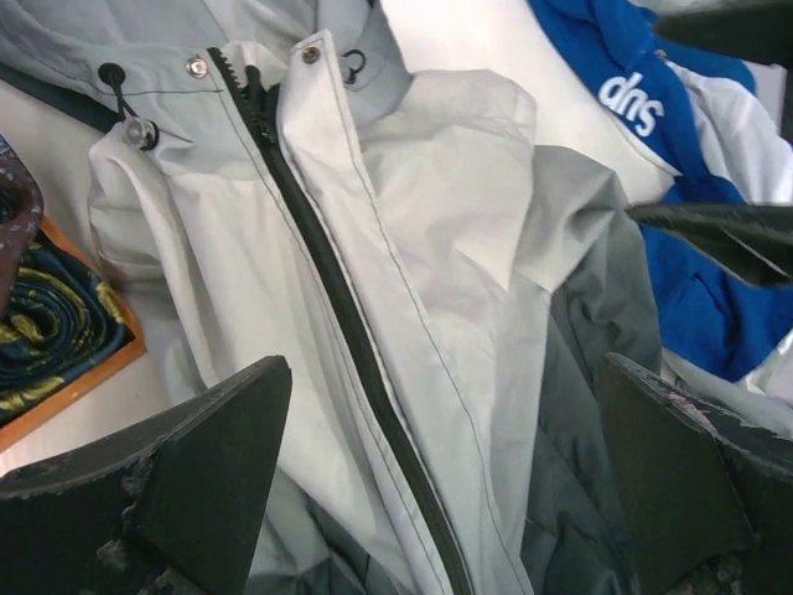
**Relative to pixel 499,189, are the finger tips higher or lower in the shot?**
In the shot, the finger tips appear lower than pixel 499,189.

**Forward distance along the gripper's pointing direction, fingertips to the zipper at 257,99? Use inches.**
Estimated 8.8 in.

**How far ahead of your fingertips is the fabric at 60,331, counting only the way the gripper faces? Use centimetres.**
Still 9.0 cm.

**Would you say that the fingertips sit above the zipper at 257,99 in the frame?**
No.

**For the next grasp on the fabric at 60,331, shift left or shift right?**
Left.

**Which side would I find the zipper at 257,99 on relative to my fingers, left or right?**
Looks like left.

